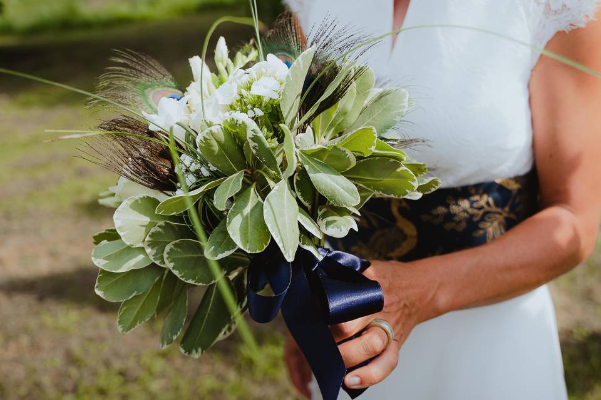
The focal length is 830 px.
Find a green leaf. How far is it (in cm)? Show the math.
Position in the image: (282, 219)
Edge pixels: (277, 183), (290, 261)
Span in the image = sqrt((290 - 277)^2 + (261 - 183)^2) = 79 px
True span ≈ 8.0 cm
Distance = focal length * true span / span in the image = 830 * 8.0 / 79 = 84.1 cm
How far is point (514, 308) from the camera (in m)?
1.221
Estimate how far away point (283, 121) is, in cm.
88.3
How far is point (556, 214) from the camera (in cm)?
109.7
